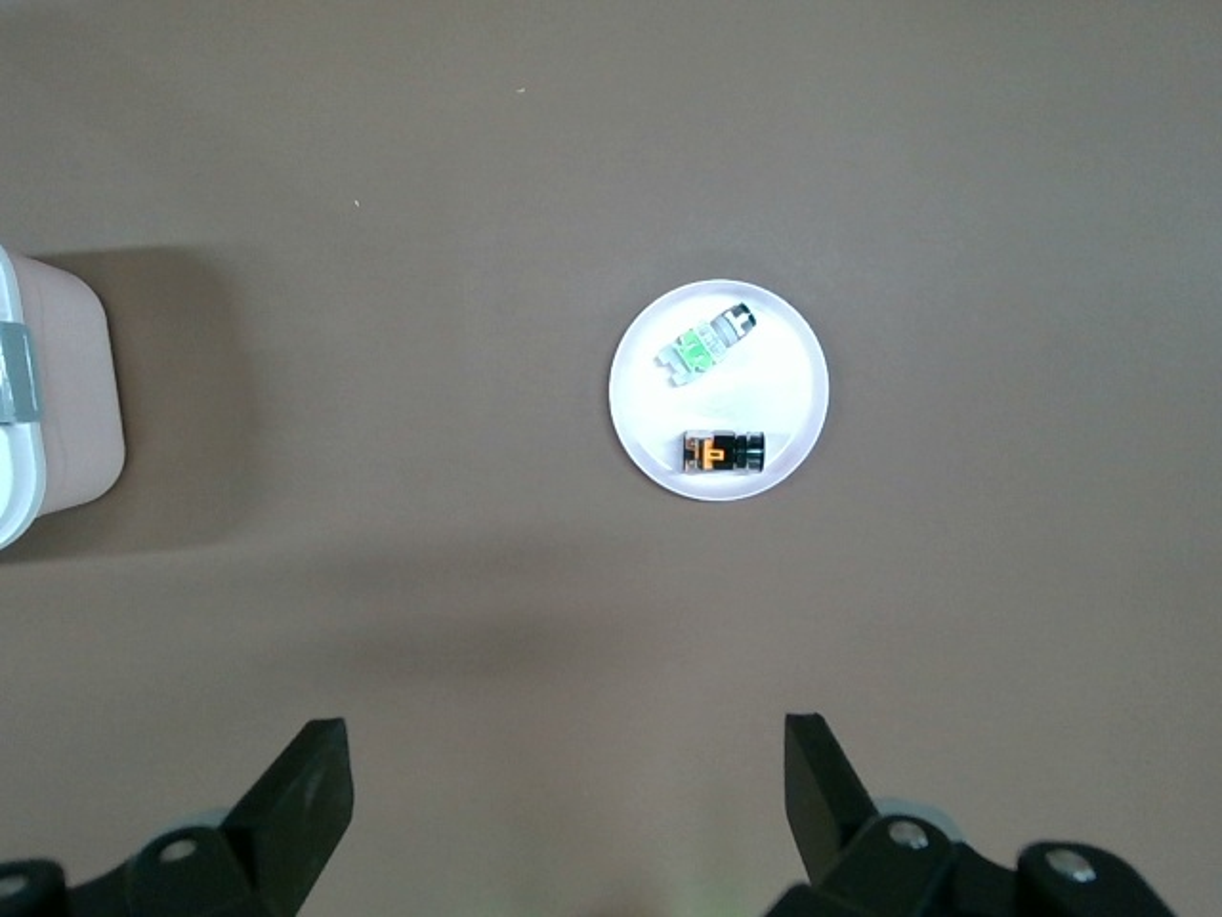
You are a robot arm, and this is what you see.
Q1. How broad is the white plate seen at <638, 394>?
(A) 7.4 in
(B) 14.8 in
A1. (A) 7.4 in

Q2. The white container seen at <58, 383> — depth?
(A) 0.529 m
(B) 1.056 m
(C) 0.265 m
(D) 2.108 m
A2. (A) 0.529 m

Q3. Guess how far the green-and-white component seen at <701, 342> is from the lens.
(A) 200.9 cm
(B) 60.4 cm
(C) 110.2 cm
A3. (B) 60.4 cm

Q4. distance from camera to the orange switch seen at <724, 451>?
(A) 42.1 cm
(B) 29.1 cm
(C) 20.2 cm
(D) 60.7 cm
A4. (D) 60.7 cm

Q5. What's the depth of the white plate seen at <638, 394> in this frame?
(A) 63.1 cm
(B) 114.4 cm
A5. (A) 63.1 cm

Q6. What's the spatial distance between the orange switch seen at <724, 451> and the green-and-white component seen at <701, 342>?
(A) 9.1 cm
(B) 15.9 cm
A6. (A) 9.1 cm

